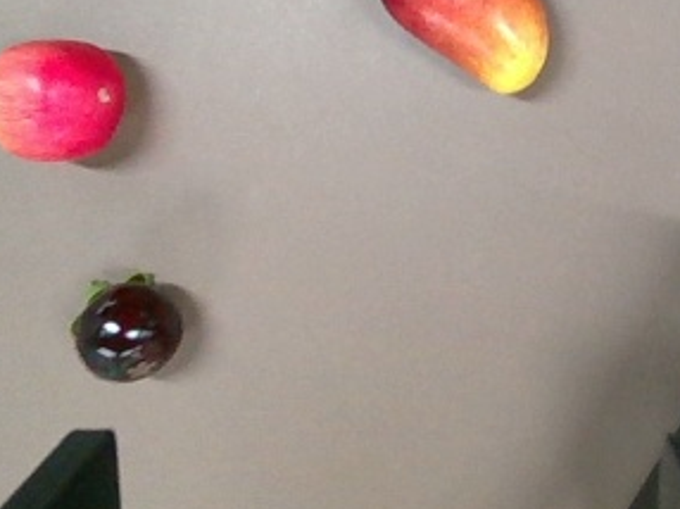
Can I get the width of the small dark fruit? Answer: I'd estimate 5.9 centimetres.
